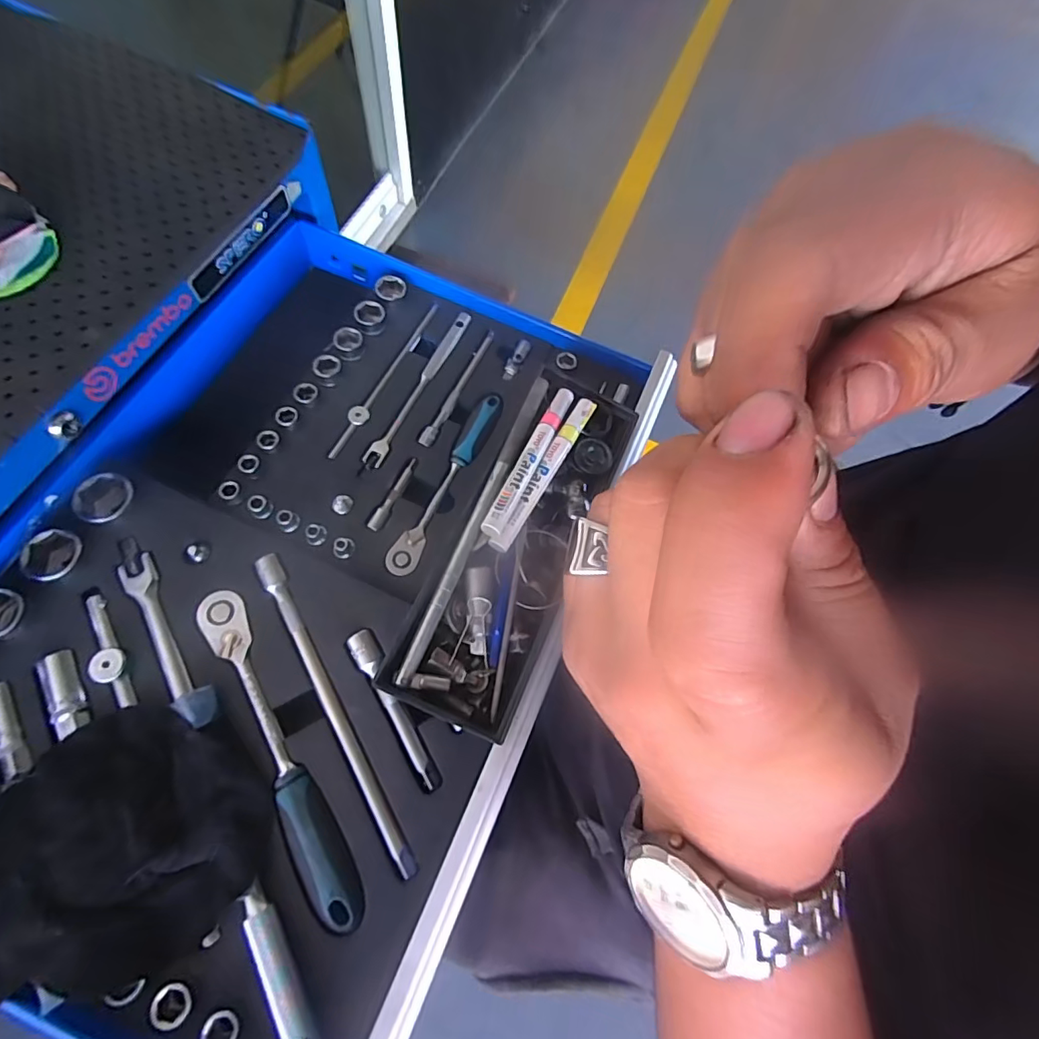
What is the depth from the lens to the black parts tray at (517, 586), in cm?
37.6
